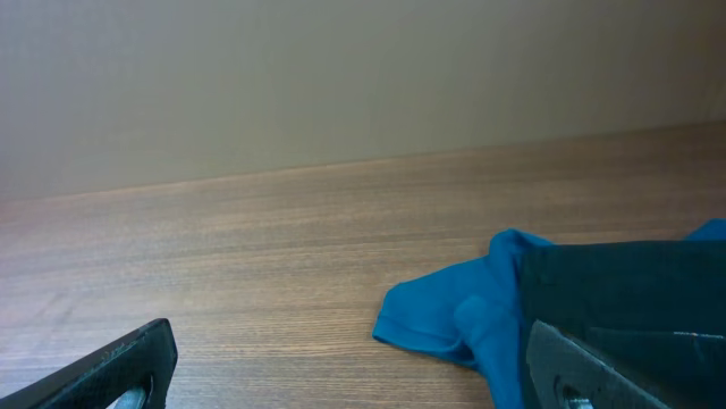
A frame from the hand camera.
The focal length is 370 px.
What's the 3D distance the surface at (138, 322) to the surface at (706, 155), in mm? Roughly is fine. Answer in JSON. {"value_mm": 716}
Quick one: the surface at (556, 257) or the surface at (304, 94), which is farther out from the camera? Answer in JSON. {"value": "surface at (304, 94)"}
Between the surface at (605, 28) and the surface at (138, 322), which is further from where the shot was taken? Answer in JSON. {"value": "surface at (605, 28)"}
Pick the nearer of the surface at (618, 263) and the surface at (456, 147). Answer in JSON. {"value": "surface at (618, 263)"}
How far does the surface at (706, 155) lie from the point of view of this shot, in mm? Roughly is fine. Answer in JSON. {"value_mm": 483}
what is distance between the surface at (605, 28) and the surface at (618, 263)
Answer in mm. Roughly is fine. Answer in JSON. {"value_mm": 377}
